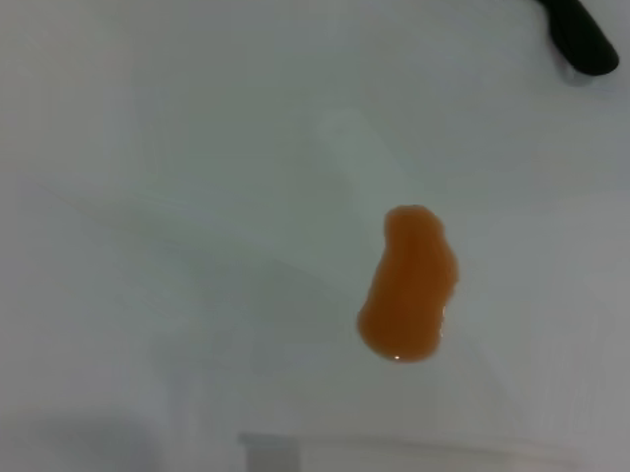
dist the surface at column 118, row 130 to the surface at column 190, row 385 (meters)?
Around 0.092 m
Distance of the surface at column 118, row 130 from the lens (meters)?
Around 0.277 m
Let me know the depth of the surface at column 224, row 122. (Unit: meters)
Around 0.287 m
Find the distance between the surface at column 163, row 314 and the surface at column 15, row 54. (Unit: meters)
Around 0.108 m
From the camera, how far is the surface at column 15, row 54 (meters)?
Around 0.280 m
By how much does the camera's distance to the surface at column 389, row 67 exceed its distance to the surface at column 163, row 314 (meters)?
Around 0.055 m
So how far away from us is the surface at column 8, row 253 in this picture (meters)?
Around 0.252 m
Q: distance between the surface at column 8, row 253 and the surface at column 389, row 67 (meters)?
Around 0.154 m
